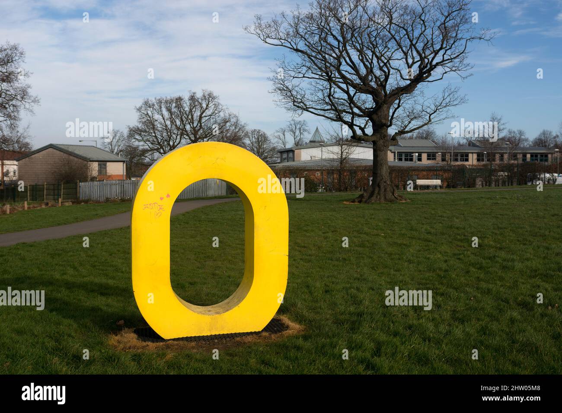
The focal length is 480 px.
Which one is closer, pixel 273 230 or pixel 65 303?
pixel 273 230

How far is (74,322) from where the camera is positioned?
6.11 meters

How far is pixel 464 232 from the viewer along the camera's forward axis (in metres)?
12.2

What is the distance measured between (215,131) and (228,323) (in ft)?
169

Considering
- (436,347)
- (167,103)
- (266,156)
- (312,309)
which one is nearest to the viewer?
(436,347)

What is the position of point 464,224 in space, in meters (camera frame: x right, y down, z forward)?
(5.06, 0.51, 13.23)

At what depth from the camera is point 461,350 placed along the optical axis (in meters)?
5.26

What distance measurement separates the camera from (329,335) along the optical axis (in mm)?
5680

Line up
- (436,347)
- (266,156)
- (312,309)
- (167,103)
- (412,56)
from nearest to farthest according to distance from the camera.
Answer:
(436,347), (312,309), (412,56), (167,103), (266,156)

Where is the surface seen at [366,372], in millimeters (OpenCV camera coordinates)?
(834, 1612, 4676)

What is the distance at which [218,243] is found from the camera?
12664 mm

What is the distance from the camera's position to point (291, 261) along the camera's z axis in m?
10.3

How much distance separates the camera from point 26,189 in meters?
37.5

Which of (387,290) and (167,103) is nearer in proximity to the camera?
(387,290)

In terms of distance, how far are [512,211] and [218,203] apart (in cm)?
1353

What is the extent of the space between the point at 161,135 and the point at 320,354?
52.7 meters

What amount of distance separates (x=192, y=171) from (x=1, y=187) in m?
40.9

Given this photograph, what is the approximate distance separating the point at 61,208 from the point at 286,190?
14.8m

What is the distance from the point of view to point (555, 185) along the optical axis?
33562 mm

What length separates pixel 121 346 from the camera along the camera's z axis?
5.31 meters

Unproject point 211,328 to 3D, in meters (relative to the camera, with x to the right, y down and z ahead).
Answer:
(-0.83, 1.46, 5.75)

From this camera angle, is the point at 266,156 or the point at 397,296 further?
the point at 266,156
